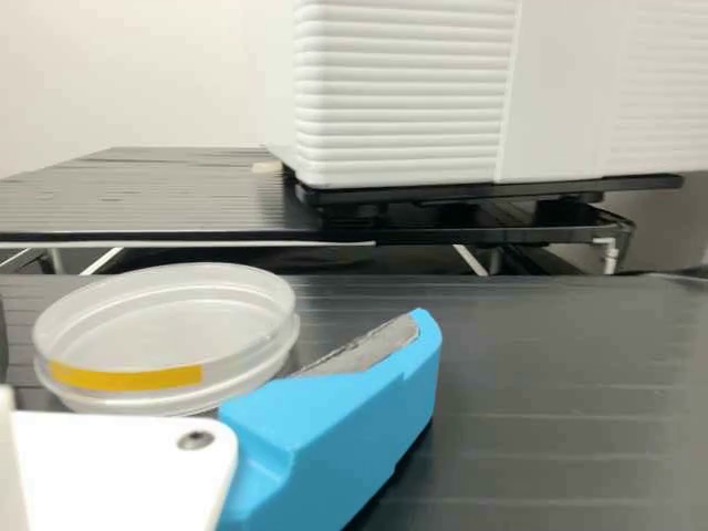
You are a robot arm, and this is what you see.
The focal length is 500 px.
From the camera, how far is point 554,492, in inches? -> about 5 inches
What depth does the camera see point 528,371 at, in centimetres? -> about 19 centimetres
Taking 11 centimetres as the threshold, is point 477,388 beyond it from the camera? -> yes
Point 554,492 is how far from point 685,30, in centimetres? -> about 32 centimetres
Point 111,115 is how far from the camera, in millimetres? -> about 921 millimetres
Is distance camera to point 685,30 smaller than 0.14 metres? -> no
